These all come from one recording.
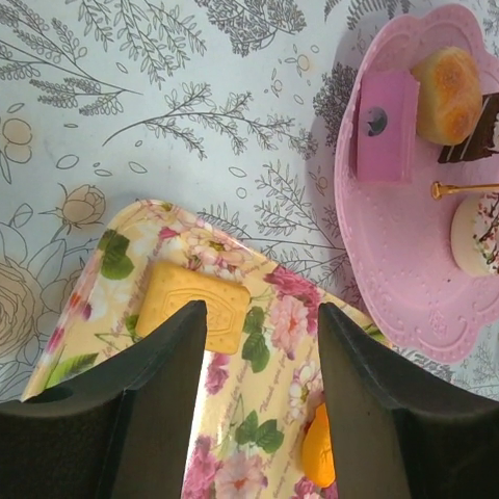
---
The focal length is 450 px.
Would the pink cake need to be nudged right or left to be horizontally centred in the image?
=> Left
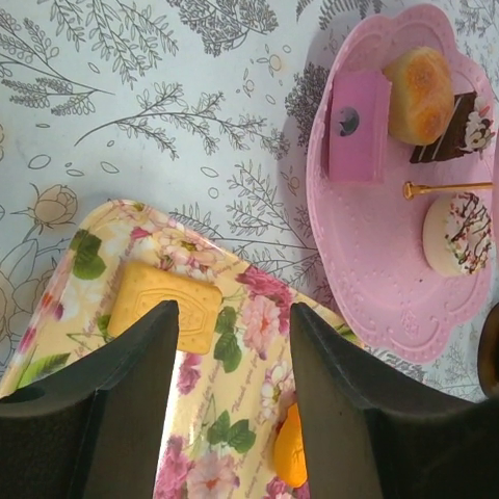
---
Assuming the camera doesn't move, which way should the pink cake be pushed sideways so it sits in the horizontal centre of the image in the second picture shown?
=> Left
